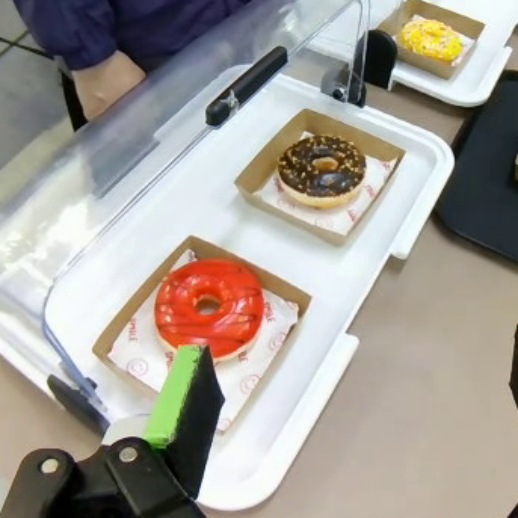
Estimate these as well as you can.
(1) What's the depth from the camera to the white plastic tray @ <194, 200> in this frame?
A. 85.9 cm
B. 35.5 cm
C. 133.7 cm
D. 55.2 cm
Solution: D. 55.2 cm
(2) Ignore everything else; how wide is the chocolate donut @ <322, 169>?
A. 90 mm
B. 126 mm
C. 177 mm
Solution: A. 90 mm
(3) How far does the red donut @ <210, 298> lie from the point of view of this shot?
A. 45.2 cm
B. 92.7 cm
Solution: A. 45.2 cm
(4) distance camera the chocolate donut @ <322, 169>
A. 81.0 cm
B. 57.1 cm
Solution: B. 57.1 cm
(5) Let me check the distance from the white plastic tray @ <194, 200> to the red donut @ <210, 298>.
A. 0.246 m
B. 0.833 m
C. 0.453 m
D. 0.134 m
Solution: D. 0.134 m
